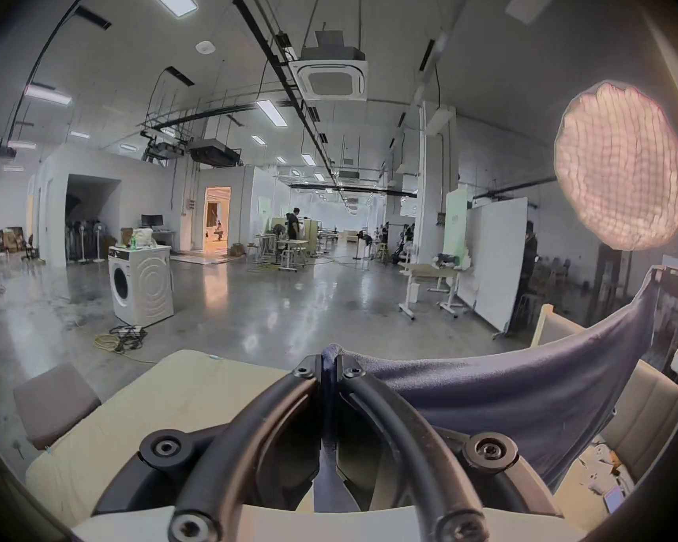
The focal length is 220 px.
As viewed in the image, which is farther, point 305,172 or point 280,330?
point 305,172

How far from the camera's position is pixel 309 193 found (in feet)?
24.005

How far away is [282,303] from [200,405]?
8.780 feet

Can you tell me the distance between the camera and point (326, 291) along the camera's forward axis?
409.9 cm

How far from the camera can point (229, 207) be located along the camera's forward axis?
653.7cm

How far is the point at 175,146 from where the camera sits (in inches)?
202.12

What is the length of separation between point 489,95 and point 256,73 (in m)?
6.077

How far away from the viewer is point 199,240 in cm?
663.4

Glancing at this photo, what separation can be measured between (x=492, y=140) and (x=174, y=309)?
9359 millimetres

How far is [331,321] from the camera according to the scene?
283.2 cm

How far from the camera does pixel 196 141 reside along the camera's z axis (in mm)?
5009

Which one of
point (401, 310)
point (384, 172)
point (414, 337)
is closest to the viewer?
point (414, 337)

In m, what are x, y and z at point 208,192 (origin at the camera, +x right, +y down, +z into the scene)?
(-4.452, -2.644, 6.508)

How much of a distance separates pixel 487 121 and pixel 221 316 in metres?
8.535

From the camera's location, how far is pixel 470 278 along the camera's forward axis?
11.682 feet

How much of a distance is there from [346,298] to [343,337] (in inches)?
58.61

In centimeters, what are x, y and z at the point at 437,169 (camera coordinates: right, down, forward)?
(276.0, -276.0, 543.3)

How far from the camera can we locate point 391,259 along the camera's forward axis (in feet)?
24.413

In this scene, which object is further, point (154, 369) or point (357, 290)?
point (357, 290)

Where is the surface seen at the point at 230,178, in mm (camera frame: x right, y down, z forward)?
(-3524, -3019, 6364)

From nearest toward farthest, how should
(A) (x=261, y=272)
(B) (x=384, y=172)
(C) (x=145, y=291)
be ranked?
(C) (x=145, y=291) → (A) (x=261, y=272) → (B) (x=384, y=172)

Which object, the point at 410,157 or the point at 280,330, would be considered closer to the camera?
the point at 280,330

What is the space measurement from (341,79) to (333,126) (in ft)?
17.234
